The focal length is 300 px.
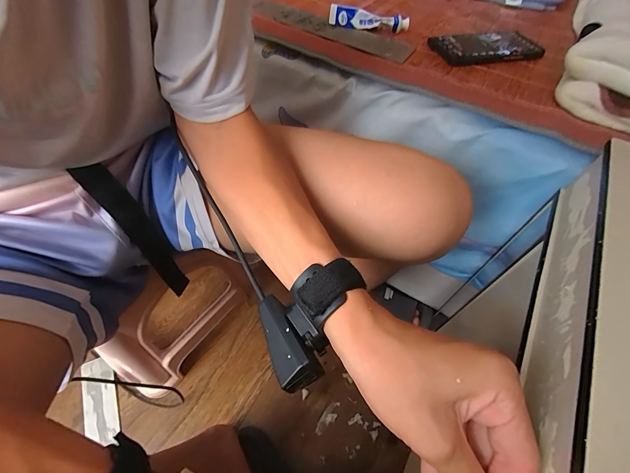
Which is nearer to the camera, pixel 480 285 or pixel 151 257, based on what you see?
pixel 151 257

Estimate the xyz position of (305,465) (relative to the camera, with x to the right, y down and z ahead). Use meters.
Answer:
(-0.019, 0.436, 0.579)

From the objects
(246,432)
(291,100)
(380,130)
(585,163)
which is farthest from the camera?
(246,432)

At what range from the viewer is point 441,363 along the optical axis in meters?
0.17

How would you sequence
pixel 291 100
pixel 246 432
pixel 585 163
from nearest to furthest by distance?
pixel 585 163
pixel 291 100
pixel 246 432

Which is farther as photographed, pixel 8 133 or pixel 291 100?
pixel 291 100

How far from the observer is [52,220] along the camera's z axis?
12.70 inches

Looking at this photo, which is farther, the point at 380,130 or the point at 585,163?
the point at 380,130

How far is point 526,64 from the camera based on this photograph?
45.3cm

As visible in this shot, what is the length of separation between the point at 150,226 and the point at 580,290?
1.415 feet

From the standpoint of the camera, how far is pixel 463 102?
38.9 cm

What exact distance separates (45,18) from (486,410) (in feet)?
1.11

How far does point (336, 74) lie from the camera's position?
0.43 m

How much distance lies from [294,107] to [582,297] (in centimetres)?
44.7

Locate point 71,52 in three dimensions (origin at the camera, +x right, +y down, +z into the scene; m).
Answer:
(-0.159, -0.120, 0.197)

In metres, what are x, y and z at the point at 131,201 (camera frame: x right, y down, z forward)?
(-0.215, -0.041, 0.355)

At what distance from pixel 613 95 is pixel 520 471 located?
409 mm

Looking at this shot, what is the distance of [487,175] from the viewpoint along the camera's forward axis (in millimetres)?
391

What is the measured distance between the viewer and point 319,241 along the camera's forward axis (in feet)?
0.72

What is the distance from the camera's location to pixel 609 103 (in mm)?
345

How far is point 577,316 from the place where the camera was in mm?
206

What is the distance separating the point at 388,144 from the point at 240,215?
162mm

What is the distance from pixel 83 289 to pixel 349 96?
16.27 inches
